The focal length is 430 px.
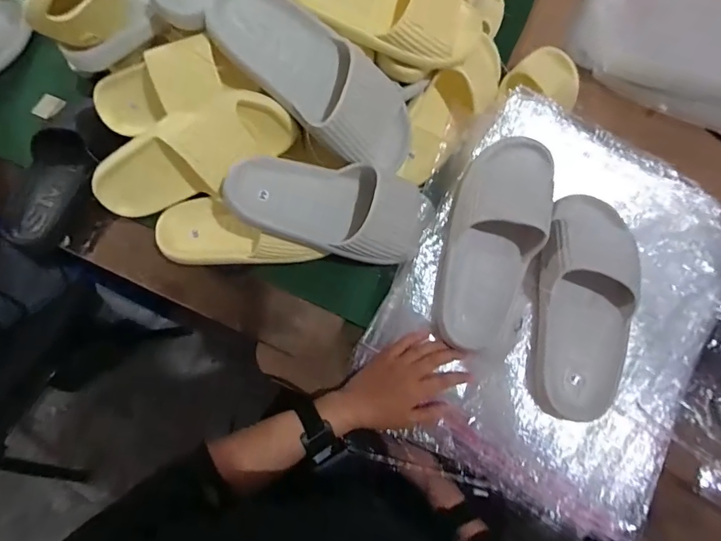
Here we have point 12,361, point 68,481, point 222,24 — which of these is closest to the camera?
point 222,24

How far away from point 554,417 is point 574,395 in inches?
1.28

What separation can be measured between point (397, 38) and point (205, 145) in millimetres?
254

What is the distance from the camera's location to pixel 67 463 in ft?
3.403

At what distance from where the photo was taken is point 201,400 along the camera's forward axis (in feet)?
3.683

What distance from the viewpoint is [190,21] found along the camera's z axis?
45.9 centimetres

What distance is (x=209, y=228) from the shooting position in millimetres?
538

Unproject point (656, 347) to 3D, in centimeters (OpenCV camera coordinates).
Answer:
(33.1, 8.6, 47.6)

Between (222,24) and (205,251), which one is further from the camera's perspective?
(205,251)

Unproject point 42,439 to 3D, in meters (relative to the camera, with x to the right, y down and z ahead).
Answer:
(-0.767, 0.407, 1.026)

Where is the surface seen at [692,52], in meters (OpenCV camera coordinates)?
(0.522, -0.342, 0.668)

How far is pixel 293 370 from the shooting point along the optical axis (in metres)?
0.543

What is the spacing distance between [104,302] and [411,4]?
1034mm

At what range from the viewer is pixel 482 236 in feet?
1.643

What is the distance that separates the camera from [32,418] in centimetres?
102.4

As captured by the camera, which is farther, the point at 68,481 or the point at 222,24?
the point at 68,481

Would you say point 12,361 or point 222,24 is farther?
point 12,361

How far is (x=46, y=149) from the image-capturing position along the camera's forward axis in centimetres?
57.6

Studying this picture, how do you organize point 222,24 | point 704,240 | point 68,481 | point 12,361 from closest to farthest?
point 222,24
point 704,240
point 12,361
point 68,481

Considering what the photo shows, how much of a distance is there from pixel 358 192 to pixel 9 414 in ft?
2.306

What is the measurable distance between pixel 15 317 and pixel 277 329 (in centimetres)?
48.5

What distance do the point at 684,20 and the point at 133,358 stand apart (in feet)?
4.442

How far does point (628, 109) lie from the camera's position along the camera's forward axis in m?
0.650
